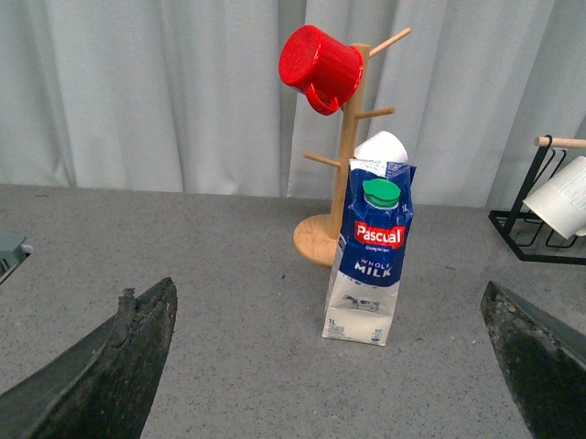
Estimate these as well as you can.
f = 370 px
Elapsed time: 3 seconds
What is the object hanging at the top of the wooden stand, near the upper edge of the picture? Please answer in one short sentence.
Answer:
It is a red mug.
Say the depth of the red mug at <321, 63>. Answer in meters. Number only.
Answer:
0.373
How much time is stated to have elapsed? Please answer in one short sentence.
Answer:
The stated elapsed time is 3 seconds.
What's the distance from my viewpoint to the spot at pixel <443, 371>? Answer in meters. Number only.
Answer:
0.400
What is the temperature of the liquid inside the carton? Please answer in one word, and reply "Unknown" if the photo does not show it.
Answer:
Unknown
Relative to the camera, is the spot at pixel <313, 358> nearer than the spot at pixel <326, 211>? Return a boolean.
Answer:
true
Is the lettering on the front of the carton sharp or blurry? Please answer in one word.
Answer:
Sharp
